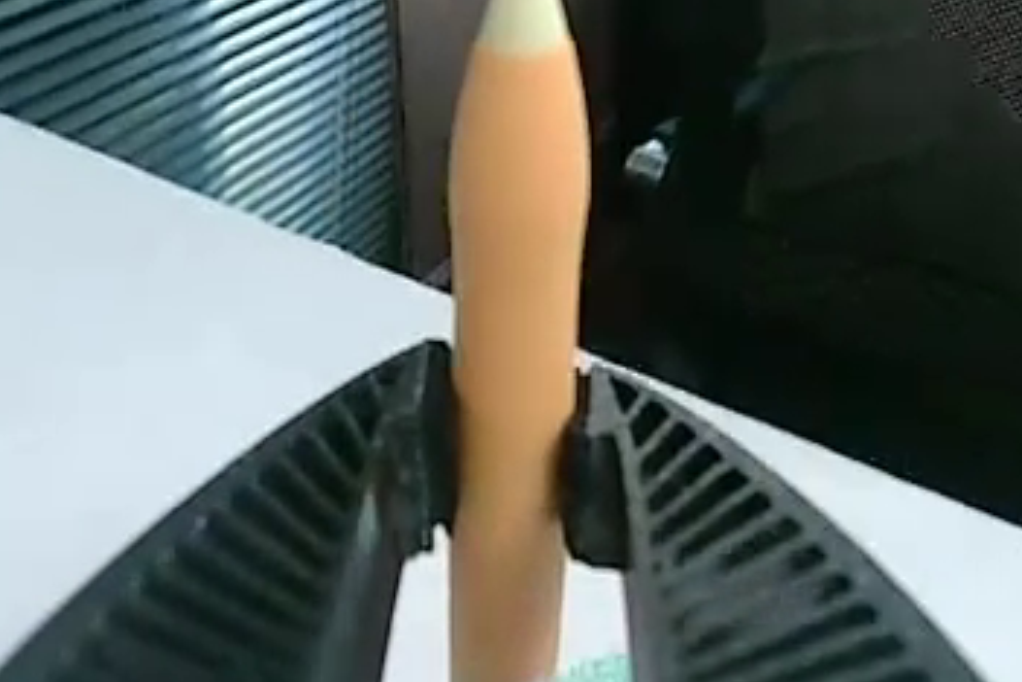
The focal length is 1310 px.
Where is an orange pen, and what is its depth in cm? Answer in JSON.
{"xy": [516, 153], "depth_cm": 12.3}
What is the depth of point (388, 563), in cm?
11.3
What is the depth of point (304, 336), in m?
0.559
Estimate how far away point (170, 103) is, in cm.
114.4
